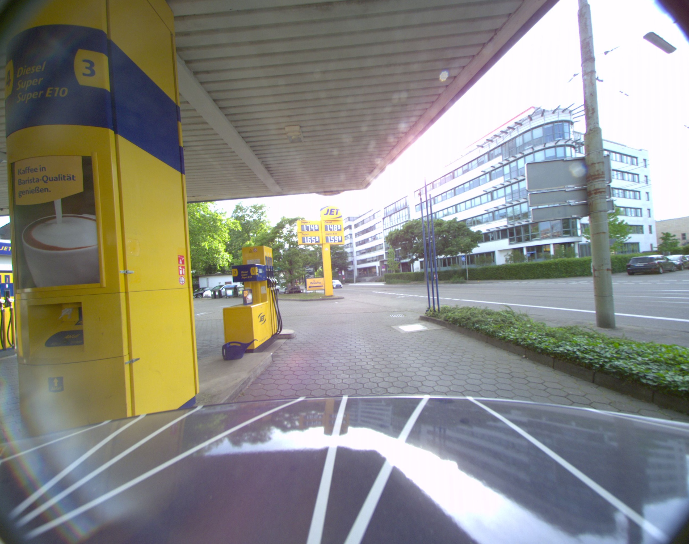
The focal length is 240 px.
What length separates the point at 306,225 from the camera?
2031cm

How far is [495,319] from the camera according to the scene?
620 centimetres

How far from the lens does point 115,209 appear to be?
1988mm

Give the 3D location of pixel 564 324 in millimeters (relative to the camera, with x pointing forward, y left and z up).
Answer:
(7323, -6620, -1500)

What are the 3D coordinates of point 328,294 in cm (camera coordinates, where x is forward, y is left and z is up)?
(2082, 145, -170)

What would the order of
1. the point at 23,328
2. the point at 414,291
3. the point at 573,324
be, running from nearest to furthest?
the point at 23,328 → the point at 573,324 → the point at 414,291

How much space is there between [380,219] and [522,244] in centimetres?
3902

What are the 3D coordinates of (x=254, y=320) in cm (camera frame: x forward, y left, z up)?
(483, 182, -91)

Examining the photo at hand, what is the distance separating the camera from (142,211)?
2.25 metres

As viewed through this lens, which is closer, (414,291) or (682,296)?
(682,296)

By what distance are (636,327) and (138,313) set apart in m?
11.0

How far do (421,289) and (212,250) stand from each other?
96.2 ft

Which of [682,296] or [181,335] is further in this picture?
[682,296]

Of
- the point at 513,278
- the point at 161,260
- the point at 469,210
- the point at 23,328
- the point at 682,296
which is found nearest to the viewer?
the point at 23,328

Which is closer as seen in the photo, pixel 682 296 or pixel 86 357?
pixel 86 357

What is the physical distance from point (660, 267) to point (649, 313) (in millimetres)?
21244

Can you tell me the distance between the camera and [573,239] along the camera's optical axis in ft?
99.9

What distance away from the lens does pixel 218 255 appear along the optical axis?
126 feet

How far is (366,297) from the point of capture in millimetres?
21446

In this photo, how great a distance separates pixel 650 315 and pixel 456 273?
27568 mm

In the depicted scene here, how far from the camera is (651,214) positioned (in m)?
45.7

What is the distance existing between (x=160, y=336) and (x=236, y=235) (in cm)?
6523

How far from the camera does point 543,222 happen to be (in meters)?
6.27
